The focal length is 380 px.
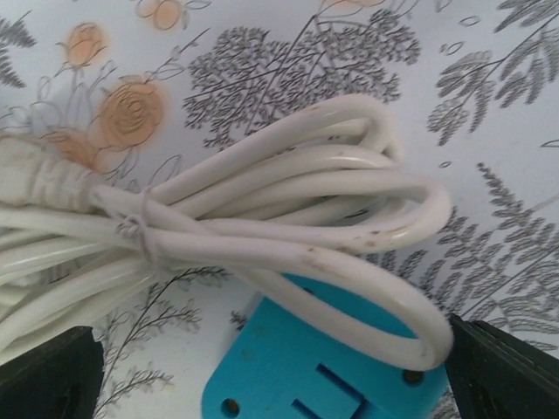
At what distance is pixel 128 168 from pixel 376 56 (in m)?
0.100

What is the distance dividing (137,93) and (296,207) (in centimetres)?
8.3

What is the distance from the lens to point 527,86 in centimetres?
11.9

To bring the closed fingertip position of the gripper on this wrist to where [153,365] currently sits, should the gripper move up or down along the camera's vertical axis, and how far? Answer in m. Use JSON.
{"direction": "down", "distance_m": 0.021}

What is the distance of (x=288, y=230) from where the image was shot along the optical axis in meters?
0.095

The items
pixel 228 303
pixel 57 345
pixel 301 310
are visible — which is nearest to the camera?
pixel 57 345

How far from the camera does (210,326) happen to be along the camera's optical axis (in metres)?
0.131

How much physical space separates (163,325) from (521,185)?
128mm

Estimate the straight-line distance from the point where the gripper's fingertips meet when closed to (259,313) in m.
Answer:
0.018

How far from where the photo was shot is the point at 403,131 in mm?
125

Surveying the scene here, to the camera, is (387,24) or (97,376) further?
(387,24)

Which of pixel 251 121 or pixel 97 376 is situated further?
pixel 251 121

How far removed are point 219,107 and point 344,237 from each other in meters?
0.077

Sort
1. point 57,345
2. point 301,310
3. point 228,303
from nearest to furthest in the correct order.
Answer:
point 57,345 < point 301,310 < point 228,303

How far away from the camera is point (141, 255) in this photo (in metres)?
0.105

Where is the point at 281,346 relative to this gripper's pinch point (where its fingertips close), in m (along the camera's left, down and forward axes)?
(0.000, 0.005, 0.014)

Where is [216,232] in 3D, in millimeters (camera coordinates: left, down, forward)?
(17, 6, 103)

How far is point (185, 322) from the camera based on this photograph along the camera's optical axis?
133 mm

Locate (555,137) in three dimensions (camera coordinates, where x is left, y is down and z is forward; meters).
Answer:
(-0.085, -0.022, 0.116)

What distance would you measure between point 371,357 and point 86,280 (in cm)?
8.8

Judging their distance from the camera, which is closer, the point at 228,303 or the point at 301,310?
the point at 301,310

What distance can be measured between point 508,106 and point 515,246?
0.044m

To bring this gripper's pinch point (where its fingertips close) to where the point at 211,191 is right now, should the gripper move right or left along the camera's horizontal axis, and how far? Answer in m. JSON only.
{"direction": "left", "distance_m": 0.020}

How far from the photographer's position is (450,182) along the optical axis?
0.120 m

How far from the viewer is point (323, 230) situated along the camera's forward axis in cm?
9.2

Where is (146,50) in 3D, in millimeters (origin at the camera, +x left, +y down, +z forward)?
(53, -64, 149)

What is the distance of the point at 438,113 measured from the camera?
0.124 m
